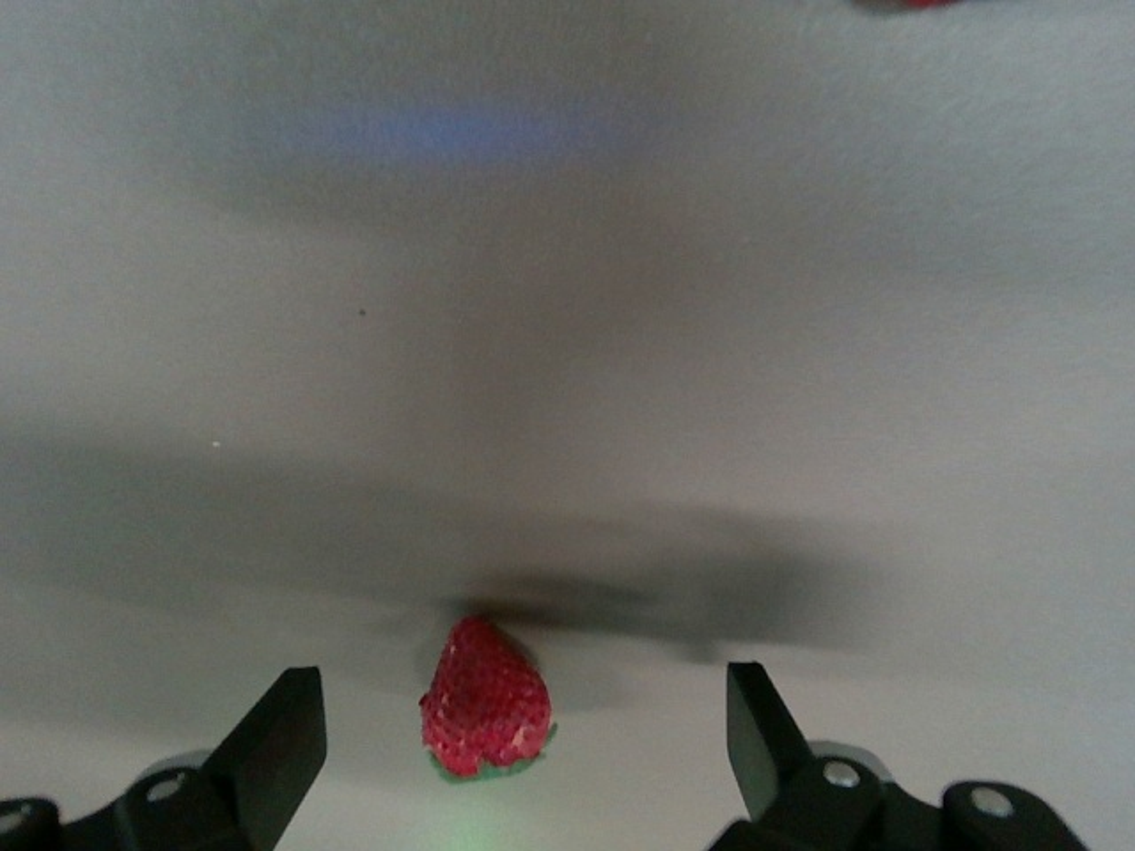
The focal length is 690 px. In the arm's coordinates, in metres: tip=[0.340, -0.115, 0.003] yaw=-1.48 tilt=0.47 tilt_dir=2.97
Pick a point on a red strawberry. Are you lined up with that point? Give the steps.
Red strawberry: pixel (486, 708)
Going straight down, the gripper lands at: (527, 675)
Gap right in the image ~ -0.008 m
Gap up in the image ~ -0.004 m
Image right, in the arm's axes = (cos(yaw), sin(yaw)) = (cos(-1.48), sin(-1.48)) = (0.091, -0.996)
Image up, in the arm's axes = (-sin(yaw), cos(yaw)) = (0.996, 0.091)
Move = gap right * image right + gap up * image up = -0.008 * (0.091, -0.996) + (-0.004) * (0.996, 0.091) = (-0.005, 0.008) m
New position = tip + move = (0.340, -0.115) + (-0.005, 0.008) = (0.335, -0.107) m
Length of the move = sqrt((-0.005)**2 + 0.008**2) = 0.009 m
Lined up (within 0.02 m)? 0.009 < 0.02, so yes
